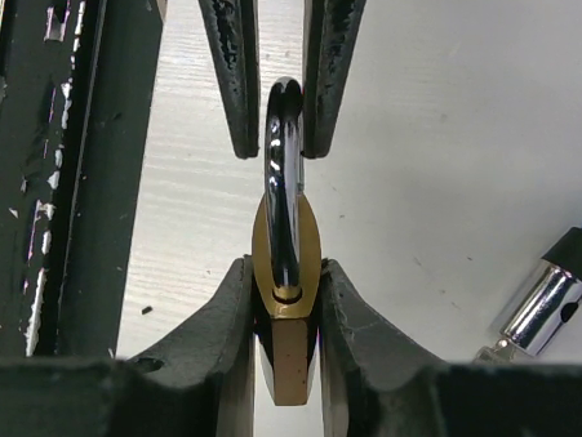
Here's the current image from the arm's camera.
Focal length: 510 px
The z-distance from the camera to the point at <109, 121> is 286 millimeters.
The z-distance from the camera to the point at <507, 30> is 243 millimeters.
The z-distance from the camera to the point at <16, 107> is 275 millimeters.
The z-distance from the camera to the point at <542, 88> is 240 millimeters.
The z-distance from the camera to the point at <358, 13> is 85 millimeters.
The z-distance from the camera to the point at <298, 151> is 106 millimeters.
